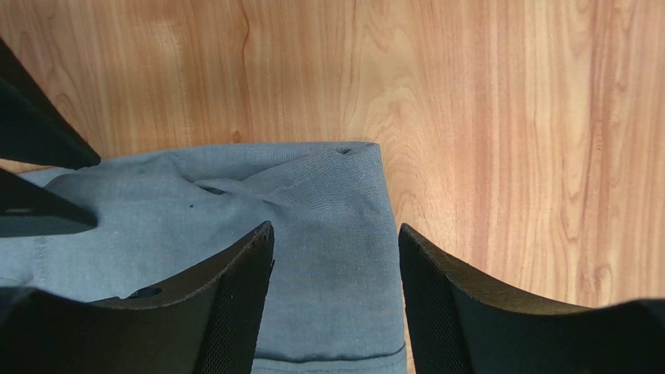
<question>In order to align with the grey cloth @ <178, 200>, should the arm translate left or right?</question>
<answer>Going by the photo, left.</answer>
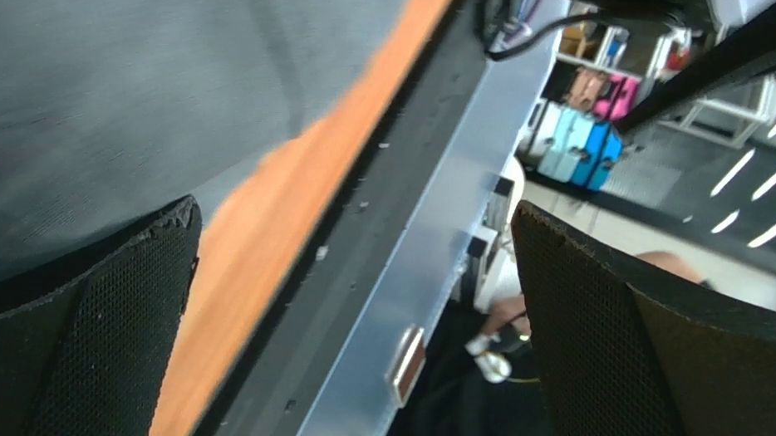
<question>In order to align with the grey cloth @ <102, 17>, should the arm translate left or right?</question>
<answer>Going by the photo, left.</answer>
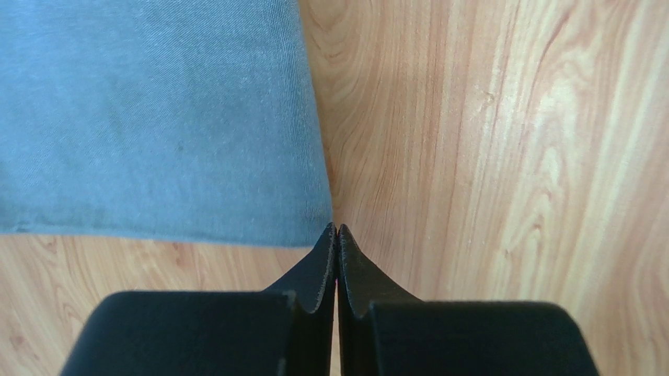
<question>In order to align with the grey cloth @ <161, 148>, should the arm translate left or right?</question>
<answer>Going by the photo, left.</answer>
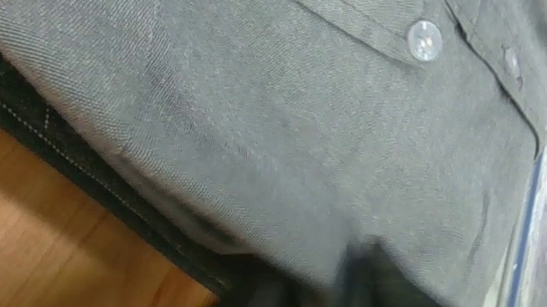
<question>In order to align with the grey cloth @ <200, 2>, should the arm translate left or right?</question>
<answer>Going by the photo, left.</answer>
